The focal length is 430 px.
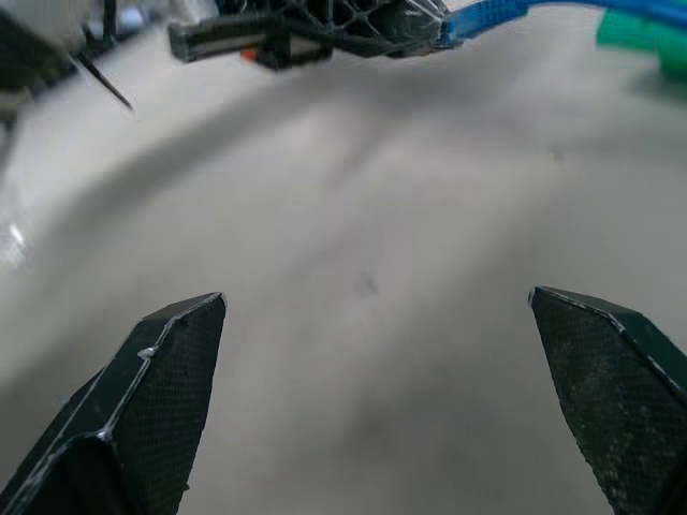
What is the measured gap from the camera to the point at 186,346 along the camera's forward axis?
78mm

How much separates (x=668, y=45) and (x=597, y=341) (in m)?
0.128

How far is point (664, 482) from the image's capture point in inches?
2.36

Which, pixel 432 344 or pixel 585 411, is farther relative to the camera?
pixel 432 344

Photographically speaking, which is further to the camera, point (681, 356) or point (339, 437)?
point (339, 437)

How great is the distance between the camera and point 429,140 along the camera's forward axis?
195 mm

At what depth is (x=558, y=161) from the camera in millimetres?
159

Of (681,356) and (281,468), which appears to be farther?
(281,468)

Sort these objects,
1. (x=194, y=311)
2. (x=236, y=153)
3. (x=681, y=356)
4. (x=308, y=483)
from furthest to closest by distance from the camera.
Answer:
(x=236, y=153), (x=308, y=483), (x=194, y=311), (x=681, y=356)

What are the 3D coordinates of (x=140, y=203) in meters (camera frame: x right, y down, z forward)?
(-0.127, -0.035, 0.271)

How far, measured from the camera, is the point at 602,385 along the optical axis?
0.074 metres

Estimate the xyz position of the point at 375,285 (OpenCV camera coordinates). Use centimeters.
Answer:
(1.4, 1.0, 15.3)

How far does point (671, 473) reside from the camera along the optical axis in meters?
0.060

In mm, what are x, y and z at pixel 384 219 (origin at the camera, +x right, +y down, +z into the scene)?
(19, -16, 174)

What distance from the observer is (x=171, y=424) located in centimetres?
7.0

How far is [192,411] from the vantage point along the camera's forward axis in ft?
0.260

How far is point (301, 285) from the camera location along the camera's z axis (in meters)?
0.166

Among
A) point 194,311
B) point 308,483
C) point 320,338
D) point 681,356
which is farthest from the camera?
point 320,338

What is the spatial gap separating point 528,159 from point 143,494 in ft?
0.536

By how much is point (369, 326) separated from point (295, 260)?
0.165ft

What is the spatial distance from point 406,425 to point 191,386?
0.196 feet

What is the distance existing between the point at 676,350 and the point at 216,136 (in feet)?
0.918

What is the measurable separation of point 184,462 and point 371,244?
11.0cm
